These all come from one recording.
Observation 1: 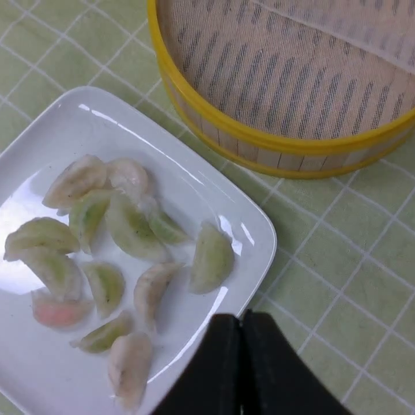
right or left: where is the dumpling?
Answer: left
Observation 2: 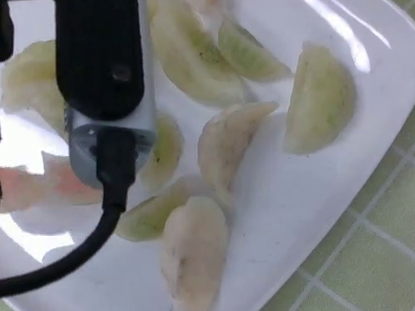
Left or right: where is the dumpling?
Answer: right
